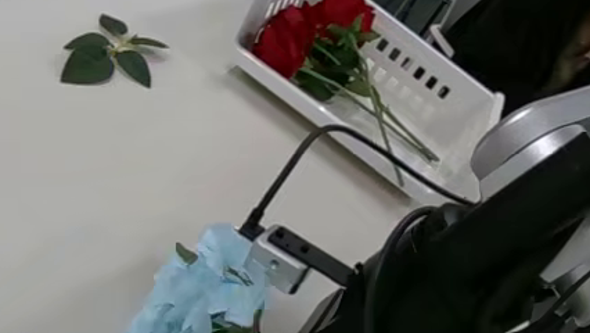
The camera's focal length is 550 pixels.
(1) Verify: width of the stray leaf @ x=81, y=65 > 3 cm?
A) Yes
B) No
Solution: A
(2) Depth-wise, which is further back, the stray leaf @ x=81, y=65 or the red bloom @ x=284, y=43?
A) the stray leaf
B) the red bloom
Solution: B
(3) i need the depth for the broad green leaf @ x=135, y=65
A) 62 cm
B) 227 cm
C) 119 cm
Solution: A
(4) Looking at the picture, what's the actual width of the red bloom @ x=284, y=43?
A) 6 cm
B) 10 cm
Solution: A
